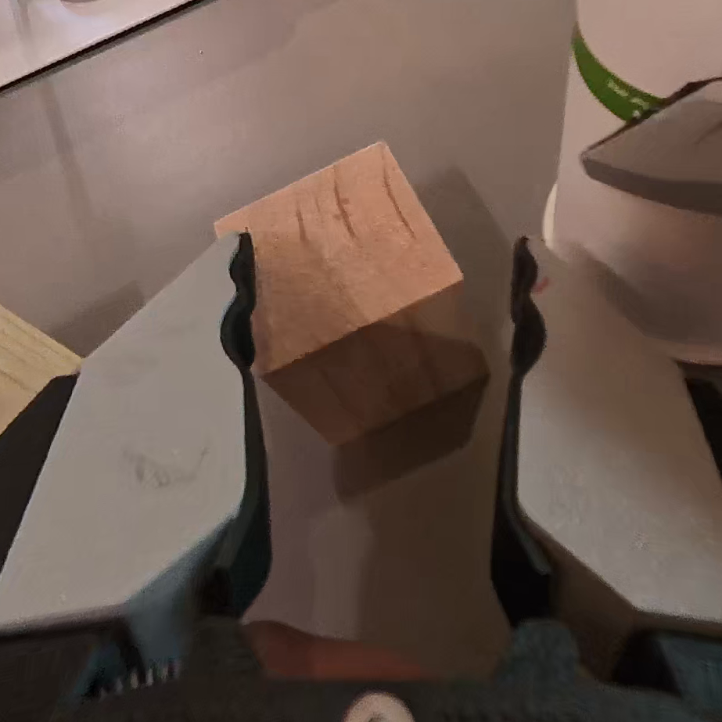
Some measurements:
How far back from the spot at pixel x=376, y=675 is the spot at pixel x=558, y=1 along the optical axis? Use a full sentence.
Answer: Along the viewing axis, the spot at pixel x=558, y=1 lies beyond the spot at pixel x=376, y=675 by 78 mm.
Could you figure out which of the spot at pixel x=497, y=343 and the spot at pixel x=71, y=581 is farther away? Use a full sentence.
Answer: From the camera's viewpoint, the farther of the spot at pixel x=497, y=343 and the spot at pixel x=71, y=581 is the spot at pixel x=497, y=343.
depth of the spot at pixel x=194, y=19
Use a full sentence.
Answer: In camera coordinates, the spot at pixel x=194, y=19 has a depth of 303 mm.
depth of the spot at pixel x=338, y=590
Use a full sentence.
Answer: The distance from the camera to the spot at pixel x=338, y=590 is 167 mm.
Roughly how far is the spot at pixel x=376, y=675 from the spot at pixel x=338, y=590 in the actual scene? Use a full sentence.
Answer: distance from the spot at pixel x=376, y=675 to the spot at pixel x=338, y=590 is roughly 21 mm
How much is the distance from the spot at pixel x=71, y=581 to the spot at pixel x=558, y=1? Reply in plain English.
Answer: Straight-line distance, the spot at pixel x=71, y=581 to the spot at pixel x=558, y=1: 258 mm.
